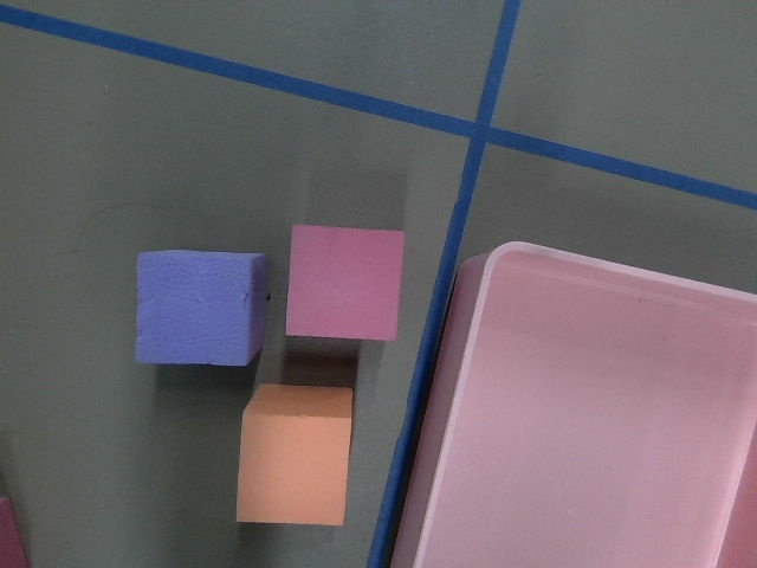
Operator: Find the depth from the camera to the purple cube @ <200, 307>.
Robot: 0.288 m
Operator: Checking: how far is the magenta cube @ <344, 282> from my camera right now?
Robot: 0.292 m
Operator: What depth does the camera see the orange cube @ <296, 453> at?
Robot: 0.298 m
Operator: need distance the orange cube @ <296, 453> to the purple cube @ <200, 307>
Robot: 0.095 m
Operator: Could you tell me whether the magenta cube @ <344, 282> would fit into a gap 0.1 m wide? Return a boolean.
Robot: true
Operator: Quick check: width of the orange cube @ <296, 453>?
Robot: 0.059 m
